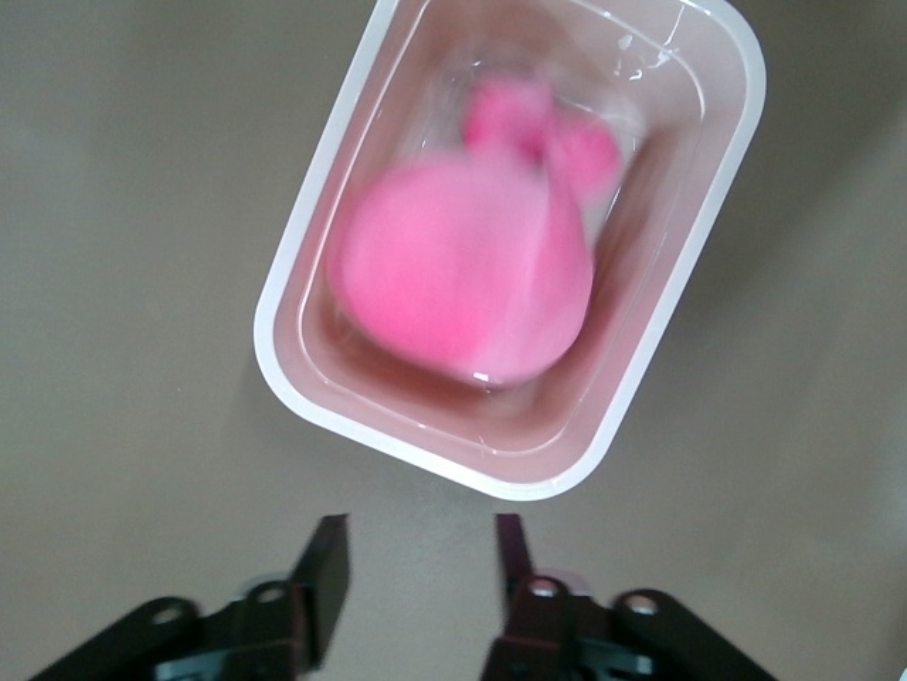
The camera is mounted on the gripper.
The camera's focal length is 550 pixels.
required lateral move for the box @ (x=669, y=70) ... right
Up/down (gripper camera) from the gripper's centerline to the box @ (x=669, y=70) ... up
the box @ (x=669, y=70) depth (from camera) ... 14.8 inches
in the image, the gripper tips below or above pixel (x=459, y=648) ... above
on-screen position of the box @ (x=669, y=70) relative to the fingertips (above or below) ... above
